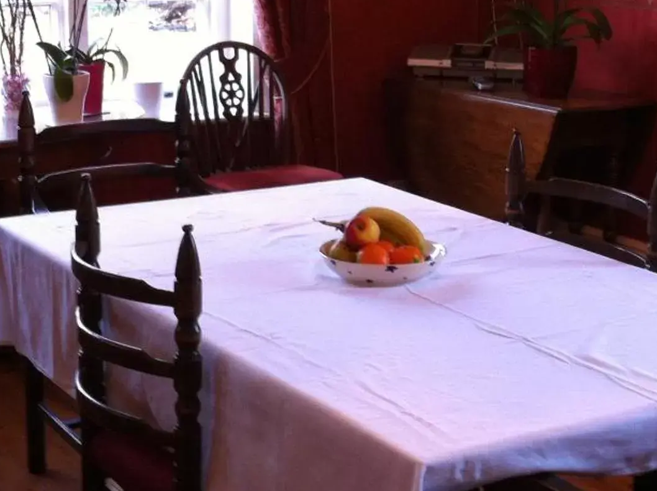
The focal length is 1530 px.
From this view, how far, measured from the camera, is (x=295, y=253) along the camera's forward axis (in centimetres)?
308

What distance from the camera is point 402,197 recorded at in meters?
3.62

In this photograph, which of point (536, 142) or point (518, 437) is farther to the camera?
point (536, 142)

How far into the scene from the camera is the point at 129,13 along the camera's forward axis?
5.26m

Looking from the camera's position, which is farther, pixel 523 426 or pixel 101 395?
pixel 101 395

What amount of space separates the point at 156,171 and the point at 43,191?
90cm

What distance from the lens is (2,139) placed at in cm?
444

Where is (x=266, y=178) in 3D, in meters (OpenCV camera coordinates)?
(-0.18, -0.20, 4.52)

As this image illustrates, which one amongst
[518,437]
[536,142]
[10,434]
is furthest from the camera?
[536,142]

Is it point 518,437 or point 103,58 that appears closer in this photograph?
point 518,437

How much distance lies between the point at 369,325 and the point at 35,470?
1.52 m

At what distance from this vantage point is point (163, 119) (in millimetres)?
4769

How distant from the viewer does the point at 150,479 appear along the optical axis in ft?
8.43

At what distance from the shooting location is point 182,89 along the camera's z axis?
447 centimetres

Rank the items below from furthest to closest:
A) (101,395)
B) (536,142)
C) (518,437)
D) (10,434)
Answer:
1. (536,142)
2. (10,434)
3. (101,395)
4. (518,437)

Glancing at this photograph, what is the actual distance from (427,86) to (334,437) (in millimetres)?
3329

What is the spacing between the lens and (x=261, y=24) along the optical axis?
519cm

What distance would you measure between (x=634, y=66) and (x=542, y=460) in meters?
3.27

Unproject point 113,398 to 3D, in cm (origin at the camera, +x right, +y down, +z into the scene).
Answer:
(-39, 28, 285)

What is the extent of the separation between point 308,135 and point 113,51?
0.76 meters

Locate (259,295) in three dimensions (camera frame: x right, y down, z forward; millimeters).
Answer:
(-122, 89, 2771)

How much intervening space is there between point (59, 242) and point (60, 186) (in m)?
1.72

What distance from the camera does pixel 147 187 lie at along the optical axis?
525 centimetres
